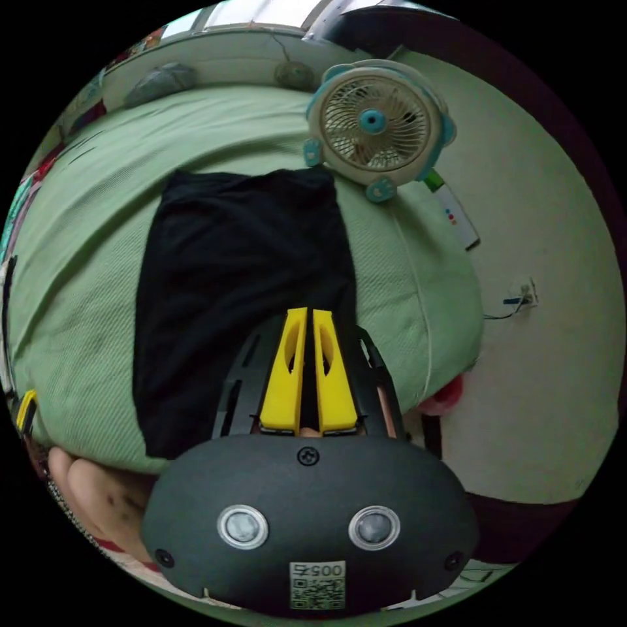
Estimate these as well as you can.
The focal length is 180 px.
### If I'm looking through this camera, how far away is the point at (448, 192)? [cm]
Along the camera's viewing axis, the point at (448, 192) is 50.4 centimetres out.

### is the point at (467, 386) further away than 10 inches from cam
yep

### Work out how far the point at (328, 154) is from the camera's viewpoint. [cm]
The camera sees the point at (328, 154) at a depth of 28.3 centimetres.

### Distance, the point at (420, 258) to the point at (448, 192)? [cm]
A straight line from the point at (420, 258) to the point at (448, 192) would be 51.6 centimetres long.

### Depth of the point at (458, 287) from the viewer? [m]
From the viewpoint of this photo, the point at (458, 287) is 0.363 metres away.

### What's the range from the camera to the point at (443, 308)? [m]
The depth of the point at (443, 308) is 0.322 metres.

